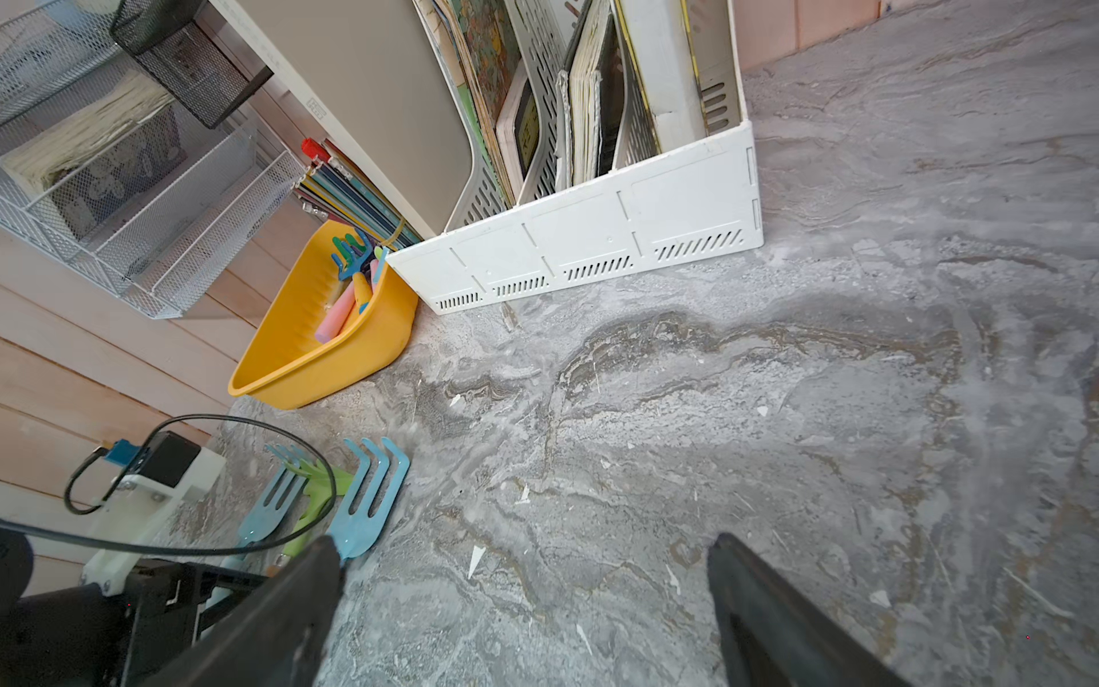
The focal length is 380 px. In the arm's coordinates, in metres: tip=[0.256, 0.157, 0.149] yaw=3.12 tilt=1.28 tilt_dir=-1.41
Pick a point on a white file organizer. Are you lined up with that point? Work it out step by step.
White file organizer: at (673, 208)
Going straight down, the gripper lands at: (679, 643)
Gap right in the image ~ 0.071 m
Gap up in the image ~ 0.227 m
Image right, in the arm's axes = (cos(yaw), sin(yaw)) = (cos(3.12), sin(3.12)) = (-1.000, 0.022)
Image up, in the arm's axes = (-sin(yaw), cos(yaw)) = (-0.022, -1.000)
Move = gap right * image right + gap up * image up = 0.071 * (-1.000, 0.022) + 0.227 * (-0.022, -1.000) = (-0.076, -0.225) m
Goal = tip + move = (0.256, 0.157) + (-0.076, -0.225) = (0.180, -0.068) m
Distance to move = sqrt((-0.076)**2 + (-0.225)**2) = 0.237 m
Lined up (within 0.02 m)? 0.237 >= 0.02, so no
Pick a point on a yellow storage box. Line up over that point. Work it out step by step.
Yellow storage box: at (292, 368)
Going straight down, the gripper lands at: (679, 643)
Gap right in the image ~ -0.326 m
Gap up in the image ~ 0.233 m
Image right, in the arm's axes = (cos(yaw), sin(yaw)) = (cos(3.12), sin(3.12)) = (-1.000, 0.022)
Image up, in the arm's axes = (-sin(yaw), cos(yaw)) = (-0.022, -1.000)
Move = gap right * image right + gap up * image up = -0.326 * (-1.000, 0.022) + 0.233 * (-0.022, -1.000) = (0.321, -0.240) m
Goal = tip + move = (0.256, 0.157) + (0.321, -0.240) = (0.577, -0.083) m
Distance to move = sqrt(0.321**2 + (-0.240)**2) = 0.401 m
Lined up before moving (within 0.02 m)? 0.401 >= 0.02, so no
